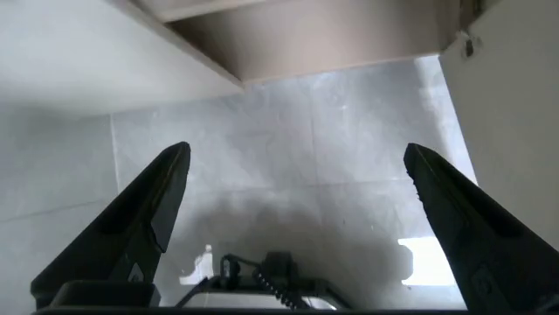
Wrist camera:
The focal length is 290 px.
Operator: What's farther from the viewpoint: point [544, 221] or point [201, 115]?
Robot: The farther one is point [201, 115].
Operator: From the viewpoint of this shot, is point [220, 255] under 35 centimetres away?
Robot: No.
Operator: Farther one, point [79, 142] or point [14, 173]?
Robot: Point [79, 142] sits farther back.
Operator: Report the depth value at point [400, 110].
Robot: Maybe 66.6 centimetres.
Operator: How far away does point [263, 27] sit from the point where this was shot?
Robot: Approximately 60.7 centimetres.
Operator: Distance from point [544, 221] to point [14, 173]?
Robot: ~88.4 centimetres
